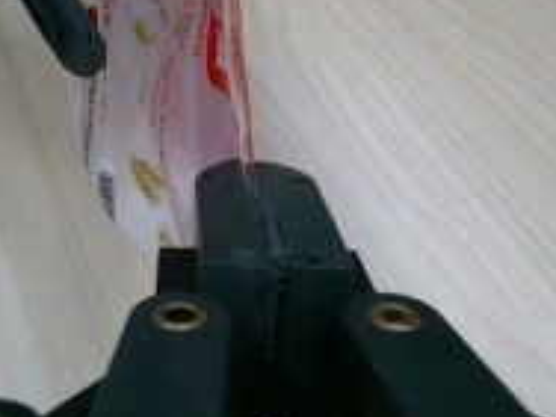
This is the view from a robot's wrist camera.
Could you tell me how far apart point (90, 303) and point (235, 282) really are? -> 0.22 m.
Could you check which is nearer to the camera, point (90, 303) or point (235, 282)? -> Point (235, 282).
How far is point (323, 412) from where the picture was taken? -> 0.08 m.
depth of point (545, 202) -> 0.32 m.
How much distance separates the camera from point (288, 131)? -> 0.34 m.
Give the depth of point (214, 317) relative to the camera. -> 0.07 m.
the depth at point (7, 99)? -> 0.34 m.
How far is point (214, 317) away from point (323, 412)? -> 0.02 m.
